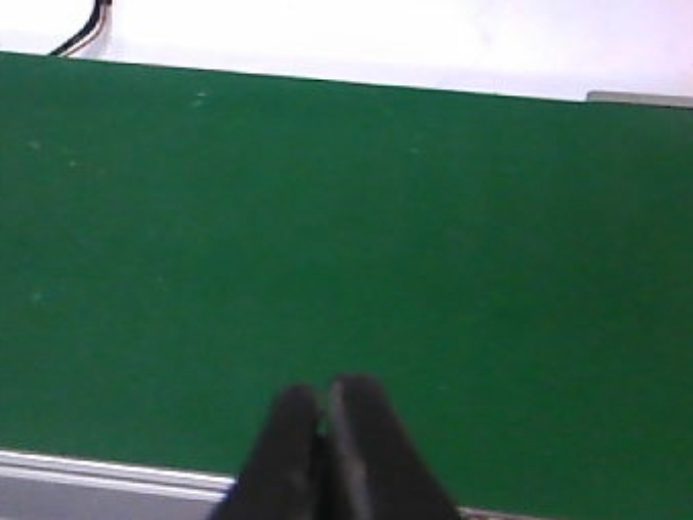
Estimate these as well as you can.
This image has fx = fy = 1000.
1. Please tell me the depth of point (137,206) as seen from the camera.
approximately 332 mm
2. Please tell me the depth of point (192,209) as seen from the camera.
approximately 331 mm
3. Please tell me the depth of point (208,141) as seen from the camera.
approximately 344 mm
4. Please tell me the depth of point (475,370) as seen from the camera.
approximately 301 mm
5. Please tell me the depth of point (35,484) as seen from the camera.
approximately 301 mm
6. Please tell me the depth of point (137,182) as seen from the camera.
approximately 336 mm
